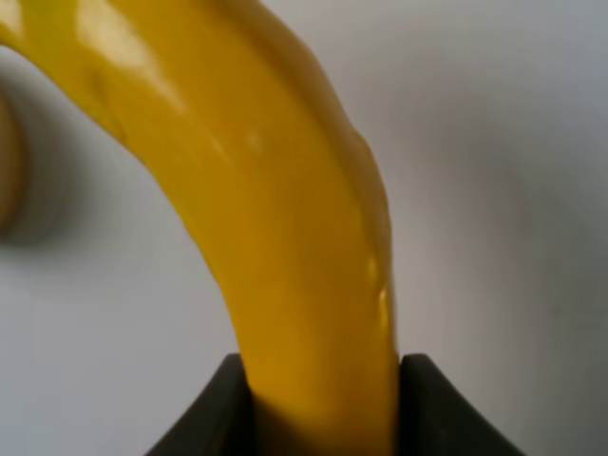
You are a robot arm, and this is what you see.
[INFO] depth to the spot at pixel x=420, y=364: 9.7 cm.
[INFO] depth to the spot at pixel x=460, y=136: 16.5 cm.
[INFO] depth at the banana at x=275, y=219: 7.6 cm.
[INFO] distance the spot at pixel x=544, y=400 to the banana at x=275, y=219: 14.0 cm.
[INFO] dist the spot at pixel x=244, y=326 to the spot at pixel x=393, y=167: 9.9 cm.
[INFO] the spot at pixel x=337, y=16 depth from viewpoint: 16.4 cm.
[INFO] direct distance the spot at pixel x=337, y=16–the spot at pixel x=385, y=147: 3.9 cm.
